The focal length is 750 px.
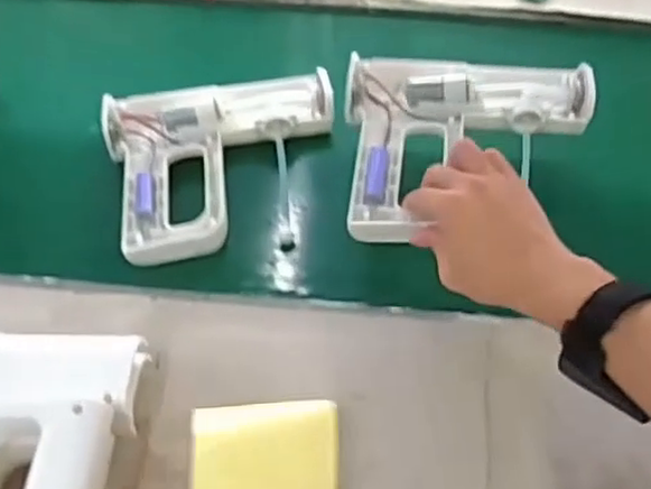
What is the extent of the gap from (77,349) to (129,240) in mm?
136

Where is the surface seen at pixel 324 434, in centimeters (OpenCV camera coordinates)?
(-0.1, 13.0, 51.3)

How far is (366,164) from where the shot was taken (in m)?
0.617

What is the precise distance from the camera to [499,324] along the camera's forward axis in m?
0.575

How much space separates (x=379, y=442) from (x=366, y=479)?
0.096 ft

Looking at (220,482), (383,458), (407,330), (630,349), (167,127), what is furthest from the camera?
(167,127)

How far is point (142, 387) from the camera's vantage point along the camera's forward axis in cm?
56.5

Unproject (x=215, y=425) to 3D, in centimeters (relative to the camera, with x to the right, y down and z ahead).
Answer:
(-7.3, 12.1, 50.3)

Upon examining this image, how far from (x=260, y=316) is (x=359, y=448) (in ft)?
0.442

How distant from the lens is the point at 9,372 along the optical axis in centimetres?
51.4

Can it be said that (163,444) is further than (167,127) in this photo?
No

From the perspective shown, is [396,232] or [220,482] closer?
[220,482]

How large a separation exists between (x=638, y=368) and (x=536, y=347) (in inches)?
4.79

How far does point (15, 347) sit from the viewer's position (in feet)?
1.728

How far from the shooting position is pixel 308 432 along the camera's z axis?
50.9cm

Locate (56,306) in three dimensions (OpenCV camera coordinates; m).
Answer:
(-0.212, 0.049, 0.599)

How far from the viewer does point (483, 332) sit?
0.576 m

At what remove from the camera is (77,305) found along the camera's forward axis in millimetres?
598

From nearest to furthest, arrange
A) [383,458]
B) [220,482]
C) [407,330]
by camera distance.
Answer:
[220,482], [383,458], [407,330]

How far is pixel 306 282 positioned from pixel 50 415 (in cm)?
31.7

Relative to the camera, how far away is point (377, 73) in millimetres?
669

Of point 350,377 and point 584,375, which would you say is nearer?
point 584,375

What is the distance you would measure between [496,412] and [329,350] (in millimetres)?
138
